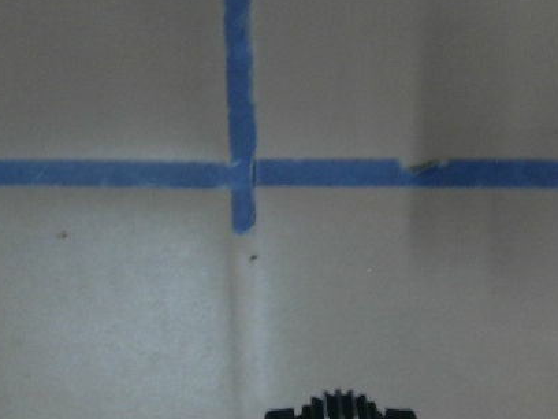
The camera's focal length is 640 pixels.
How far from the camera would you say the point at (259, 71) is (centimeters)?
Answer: 22.0cm
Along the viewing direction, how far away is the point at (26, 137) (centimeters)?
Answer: 23.7cm
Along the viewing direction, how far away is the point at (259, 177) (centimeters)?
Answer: 22.7cm
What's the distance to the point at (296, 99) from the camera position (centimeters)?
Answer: 22.0cm
